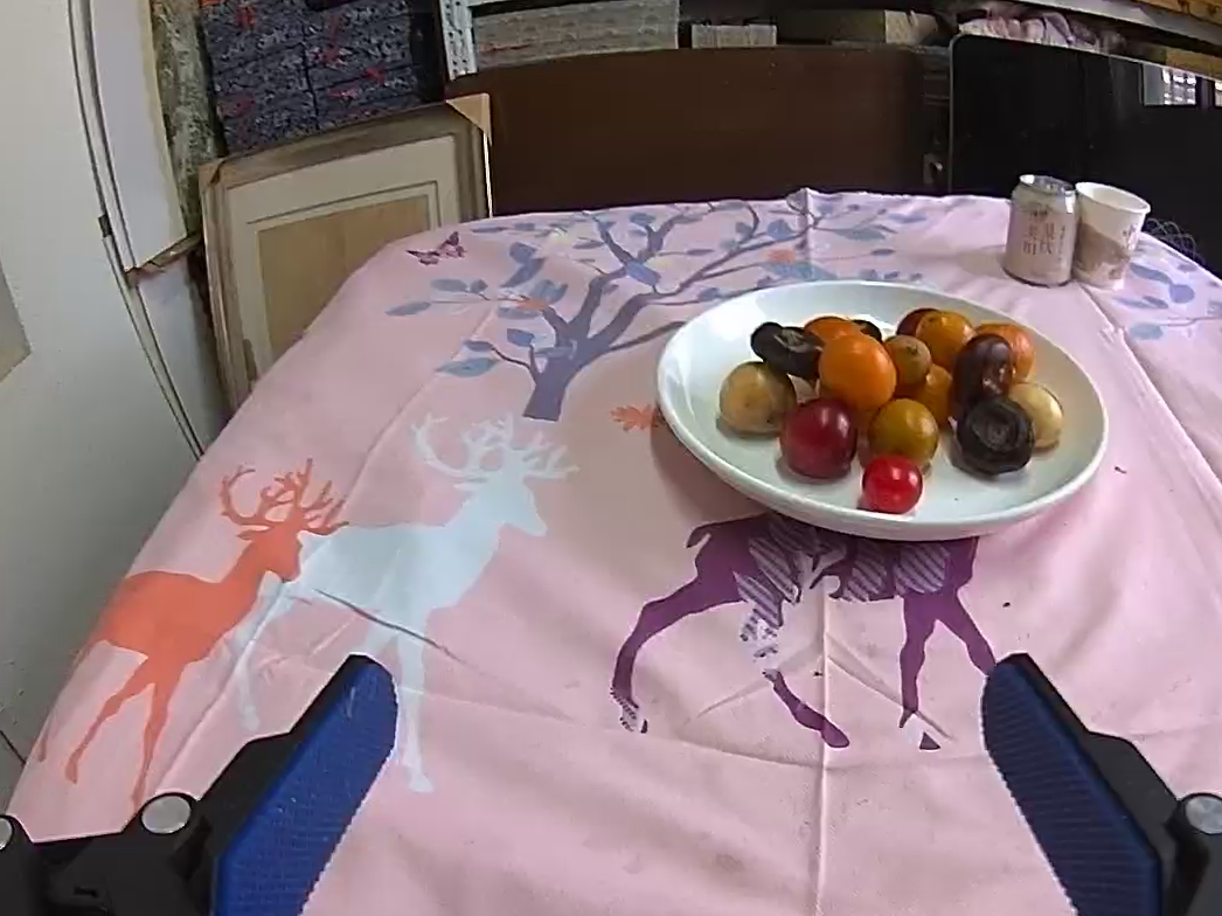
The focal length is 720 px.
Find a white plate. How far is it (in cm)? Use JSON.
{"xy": [707, 339], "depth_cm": 44.2}
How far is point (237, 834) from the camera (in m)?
0.061
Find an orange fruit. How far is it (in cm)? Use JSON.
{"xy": [856, 372], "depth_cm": 34.6}
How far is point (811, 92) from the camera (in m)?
1.186
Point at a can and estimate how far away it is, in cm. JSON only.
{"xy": [1045, 213], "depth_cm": 53.9}
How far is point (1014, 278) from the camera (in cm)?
59.0
